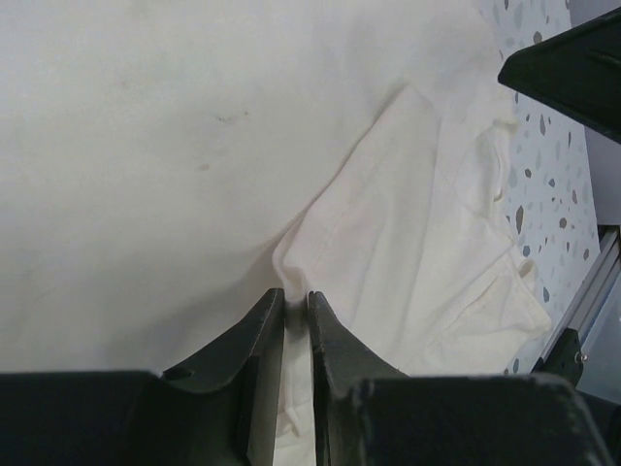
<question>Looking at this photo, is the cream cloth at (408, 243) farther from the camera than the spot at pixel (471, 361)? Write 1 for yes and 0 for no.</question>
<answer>0</answer>
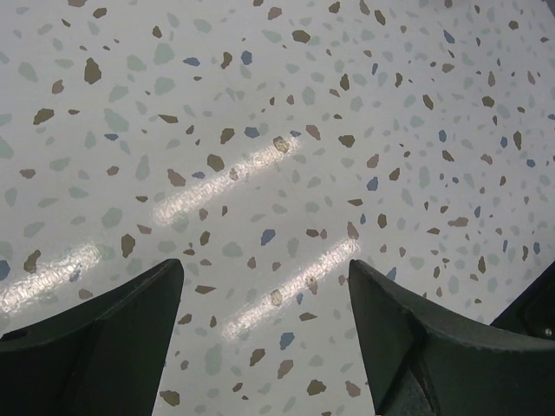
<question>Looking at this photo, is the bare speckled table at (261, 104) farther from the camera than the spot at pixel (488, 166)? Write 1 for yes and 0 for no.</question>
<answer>0</answer>
